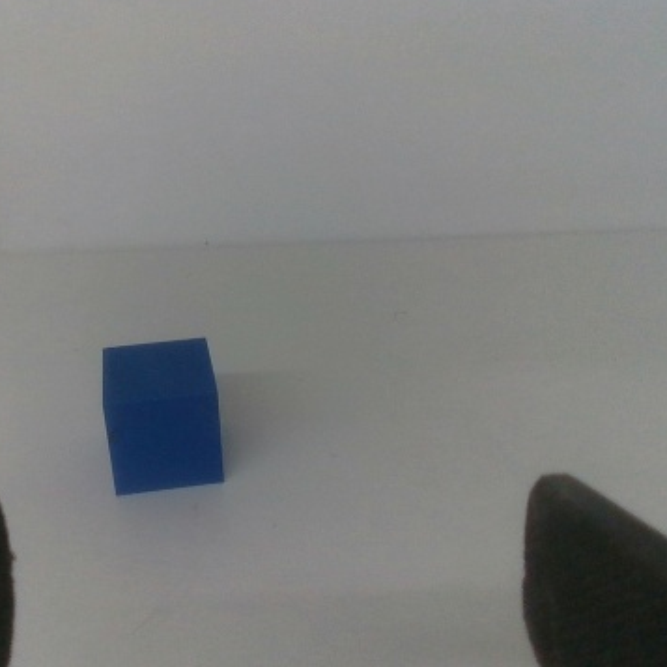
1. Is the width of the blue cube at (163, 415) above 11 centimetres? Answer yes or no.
no
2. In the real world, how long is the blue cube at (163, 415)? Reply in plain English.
Taking its longest dimension, the blue cube at (163, 415) measures about 6.9 centimetres.
